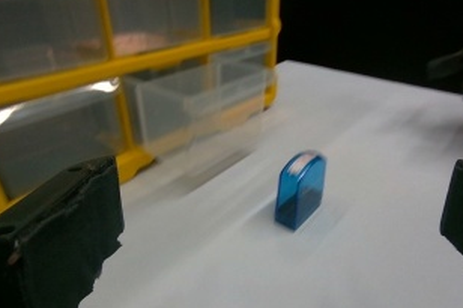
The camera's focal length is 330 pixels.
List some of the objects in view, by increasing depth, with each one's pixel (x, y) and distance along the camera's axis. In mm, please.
- blue plastic sharpener: [301, 185], 264 mm
- clear plastic drawer: [211, 111], 298 mm

